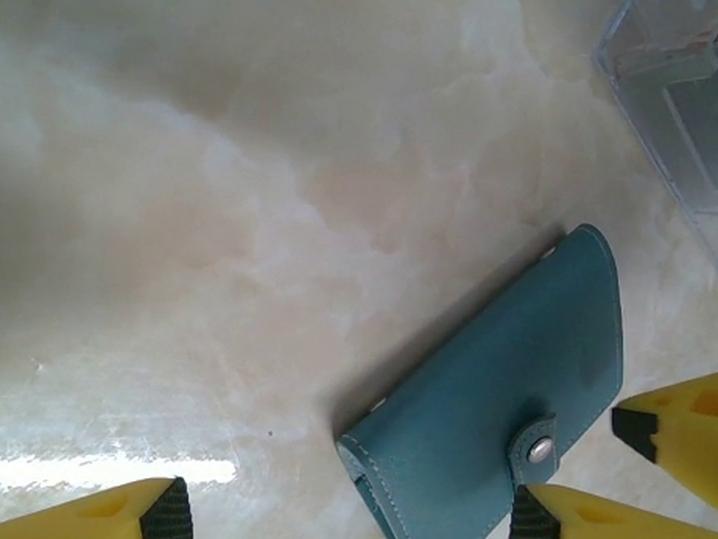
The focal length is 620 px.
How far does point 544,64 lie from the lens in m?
0.170

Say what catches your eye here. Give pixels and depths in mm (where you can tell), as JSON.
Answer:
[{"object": "clear plastic case", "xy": [653, 64]}, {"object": "table", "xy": [170, 220], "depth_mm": 118}]

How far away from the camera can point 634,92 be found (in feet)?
0.631

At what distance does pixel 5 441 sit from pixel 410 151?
0.349 feet

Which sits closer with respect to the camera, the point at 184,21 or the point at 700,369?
the point at 184,21

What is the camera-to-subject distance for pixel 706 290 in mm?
287

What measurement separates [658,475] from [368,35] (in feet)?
0.973

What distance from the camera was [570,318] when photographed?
191 mm

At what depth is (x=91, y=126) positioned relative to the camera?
10.4cm

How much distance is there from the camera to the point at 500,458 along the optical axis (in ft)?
0.628

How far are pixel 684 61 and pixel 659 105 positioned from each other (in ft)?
0.069

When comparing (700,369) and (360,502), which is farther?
(700,369)

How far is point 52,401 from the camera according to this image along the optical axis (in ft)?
0.374

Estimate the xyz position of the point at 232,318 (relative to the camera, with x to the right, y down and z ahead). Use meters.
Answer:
(-0.028, 0.011, 0.134)

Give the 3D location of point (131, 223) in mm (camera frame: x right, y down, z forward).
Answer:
(-42, -9, 114)

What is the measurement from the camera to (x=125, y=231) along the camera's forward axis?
11.3 cm

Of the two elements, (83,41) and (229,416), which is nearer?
(83,41)

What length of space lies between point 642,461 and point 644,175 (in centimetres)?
16.0
